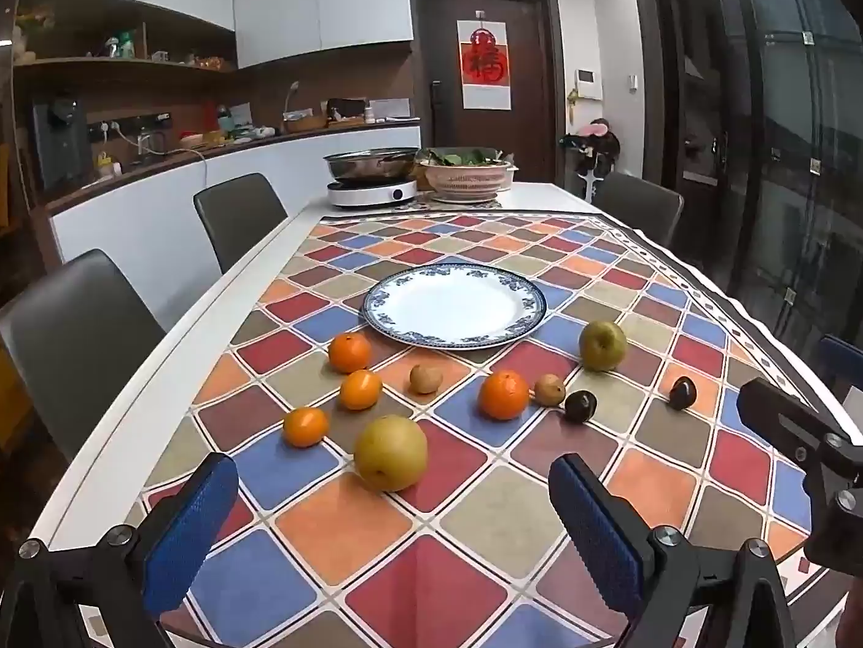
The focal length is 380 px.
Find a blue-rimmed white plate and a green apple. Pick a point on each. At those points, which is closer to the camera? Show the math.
Blue-rimmed white plate: pixel (440, 307), depth ≈ 45.2 cm
Green apple: pixel (604, 340), depth ≈ 30.9 cm
Depths: 30.9 < 45.2
Closer to the camera: green apple
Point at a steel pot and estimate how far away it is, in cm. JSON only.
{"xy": [378, 165], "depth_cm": 87.3}
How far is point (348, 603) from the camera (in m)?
0.177
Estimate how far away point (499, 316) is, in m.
0.423
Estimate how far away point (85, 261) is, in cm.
64.1
